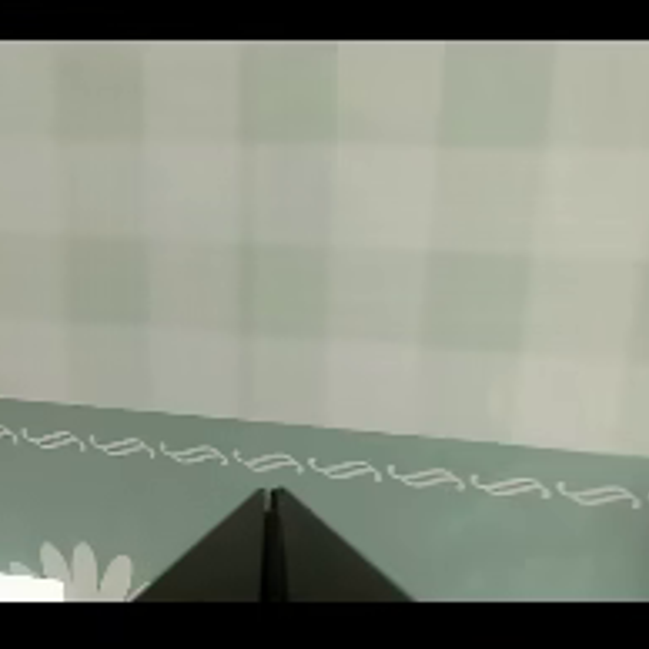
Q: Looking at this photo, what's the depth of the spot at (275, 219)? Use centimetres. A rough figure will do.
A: 34 centimetres
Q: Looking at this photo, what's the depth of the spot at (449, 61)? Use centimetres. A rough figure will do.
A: 32 centimetres
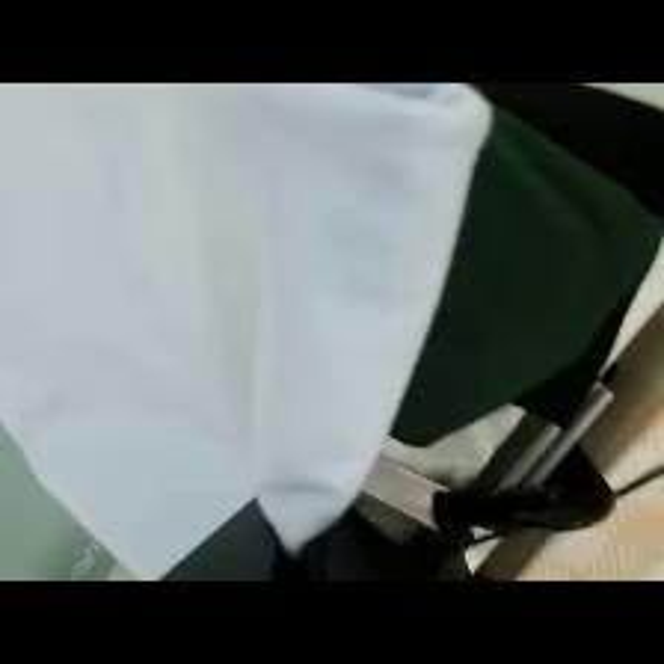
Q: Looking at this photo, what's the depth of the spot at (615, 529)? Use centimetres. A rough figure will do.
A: 48 centimetres
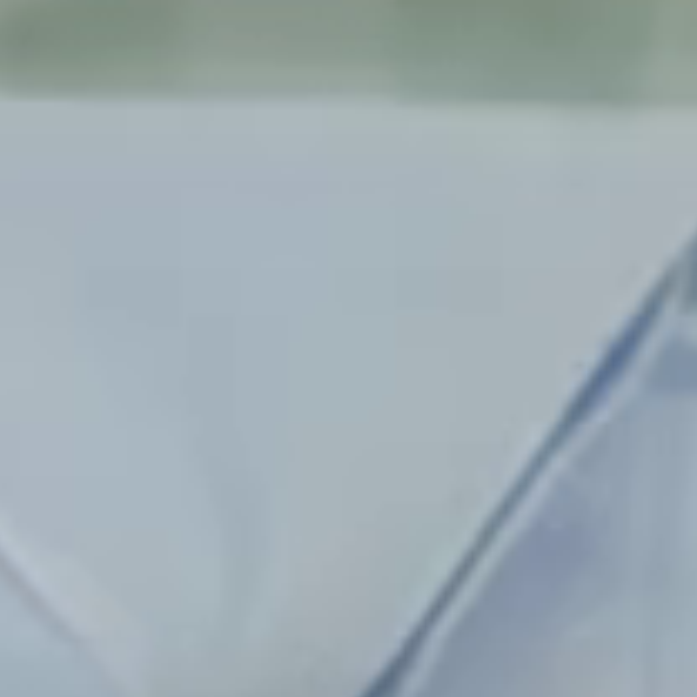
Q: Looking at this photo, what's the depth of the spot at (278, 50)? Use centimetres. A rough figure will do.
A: 27 centimetres
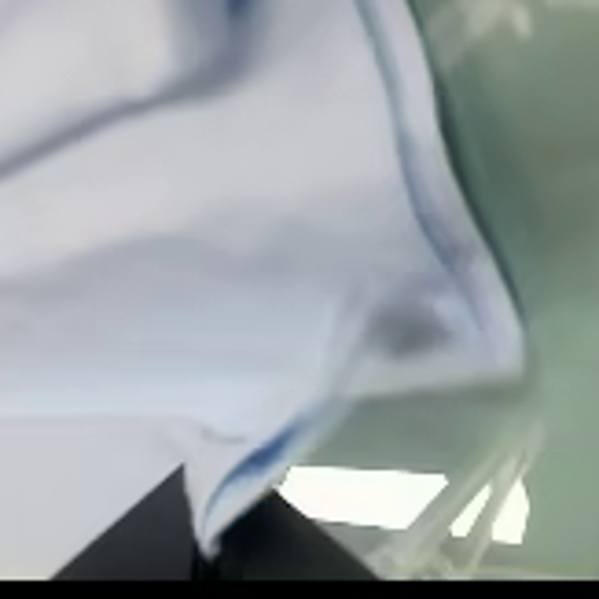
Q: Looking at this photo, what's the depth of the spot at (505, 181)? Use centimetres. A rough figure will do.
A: 17 centimetres
